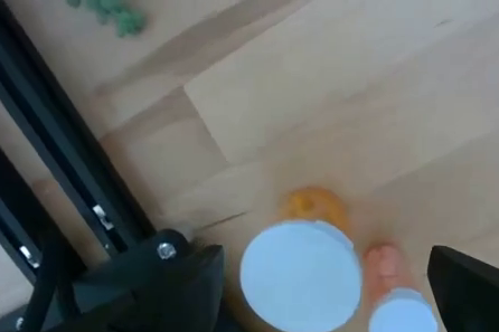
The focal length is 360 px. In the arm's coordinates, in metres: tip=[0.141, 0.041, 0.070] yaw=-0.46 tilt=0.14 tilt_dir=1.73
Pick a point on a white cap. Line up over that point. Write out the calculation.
White cap: at (300, 277)
Spot straight below the gripper: (325, 245)
Offset right in the picture ~ -0.009 m
Offset up in the picture ~ -0.013 m
Picture right, in the arm's axes = (cos(yaw), sin(yaw)) = (cos(-0.46), sin(-0.46)) = (0.896, -0.444)
Picture up, in the arm's axes = (-sin(yaw), cos(yaw)) = (0.444, 0.896)
Move = offset right * picture right + offset up * picture up = -0.009 * (0.896, -0.444) + (-0.013) * (0.444, 0.896) = (-0.014, -0.008) m
Goal = tip + move = (0.141, 0.041) + (-0.014, -0.008) = (0.127, 0.033) m
Distance to move = sqrt((-0.014)**2 + (-0.008)**2) = 0.016 m
Lined up to begin with (within 0.02 m)? 0.016 < 0.02, so yes
